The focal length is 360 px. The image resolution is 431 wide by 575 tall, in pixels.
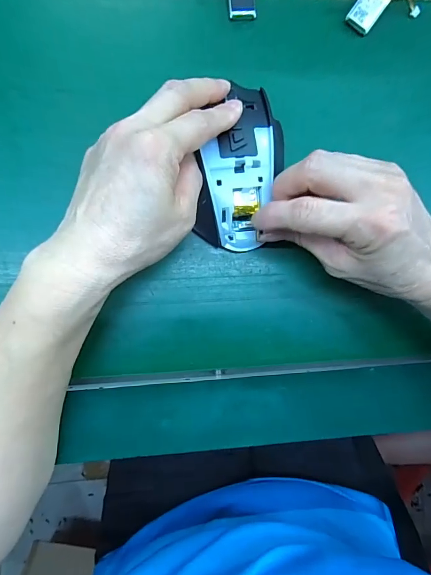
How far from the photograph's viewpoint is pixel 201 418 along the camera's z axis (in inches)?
9.77

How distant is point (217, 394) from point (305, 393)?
2.69 inches

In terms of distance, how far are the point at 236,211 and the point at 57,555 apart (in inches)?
33.65

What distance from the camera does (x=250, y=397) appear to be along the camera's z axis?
255 millimetres

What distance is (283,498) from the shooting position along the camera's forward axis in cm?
35.4

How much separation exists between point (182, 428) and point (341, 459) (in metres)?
0.270

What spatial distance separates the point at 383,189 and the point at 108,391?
212 mm

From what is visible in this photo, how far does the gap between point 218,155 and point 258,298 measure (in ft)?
0.342

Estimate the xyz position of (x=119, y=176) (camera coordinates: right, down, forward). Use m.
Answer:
(-0.049, -0.056, 0.180)

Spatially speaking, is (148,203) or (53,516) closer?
(148,203)

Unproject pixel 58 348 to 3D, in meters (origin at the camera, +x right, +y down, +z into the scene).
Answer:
(-0.084, 0.033, 0.189)

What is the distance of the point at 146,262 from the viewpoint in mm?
202

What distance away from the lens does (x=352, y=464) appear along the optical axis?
42.2 centimetres

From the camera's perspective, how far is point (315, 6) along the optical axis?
28.3cm

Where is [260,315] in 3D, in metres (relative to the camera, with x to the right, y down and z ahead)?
(0.033, 0.021, 0.266)

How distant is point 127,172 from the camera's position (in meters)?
0.179

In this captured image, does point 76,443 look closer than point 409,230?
No

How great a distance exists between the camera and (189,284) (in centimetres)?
26.1

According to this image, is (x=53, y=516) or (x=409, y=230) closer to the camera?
(x=409, y=230)

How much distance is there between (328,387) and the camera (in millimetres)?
273

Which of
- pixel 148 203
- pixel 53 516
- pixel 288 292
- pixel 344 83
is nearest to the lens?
pixel 148 203

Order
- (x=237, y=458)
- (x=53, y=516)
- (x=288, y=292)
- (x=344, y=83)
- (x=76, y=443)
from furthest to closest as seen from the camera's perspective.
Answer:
(x=53, y=516) > (x=237, y=458) > (x=344, y=83) > (x=288, y=292) > (x=76, y=443)

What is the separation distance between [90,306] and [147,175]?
7.6 cm
